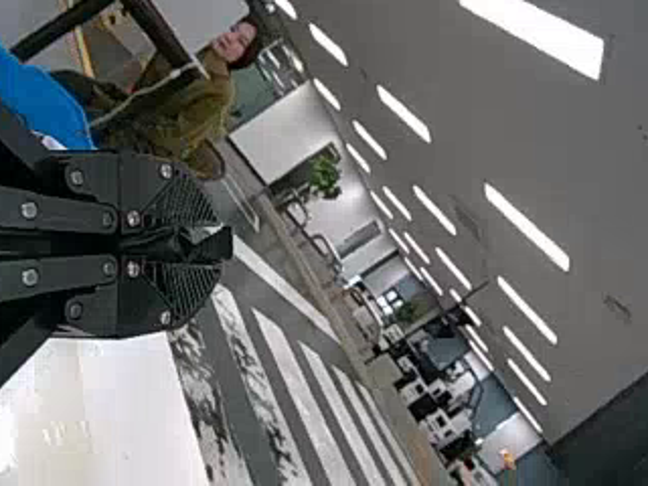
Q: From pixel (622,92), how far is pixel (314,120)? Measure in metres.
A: Around 5.62 metres.
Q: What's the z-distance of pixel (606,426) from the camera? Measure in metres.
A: Around 1.30 metres.
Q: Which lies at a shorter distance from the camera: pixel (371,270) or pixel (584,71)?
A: Pixel (584,71).
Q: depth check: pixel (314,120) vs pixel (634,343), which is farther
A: Pixel (314,120).
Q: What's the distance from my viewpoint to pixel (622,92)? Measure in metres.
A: Around 2.29 metres.
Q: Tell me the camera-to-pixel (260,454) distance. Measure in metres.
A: Around 2.39 metres.
